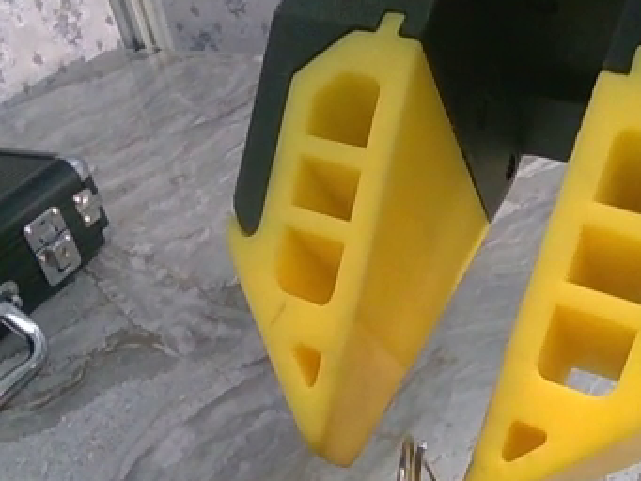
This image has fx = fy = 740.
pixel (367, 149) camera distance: 11 cm
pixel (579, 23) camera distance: 12 cm
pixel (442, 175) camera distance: 12 cm
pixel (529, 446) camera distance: 10 cm
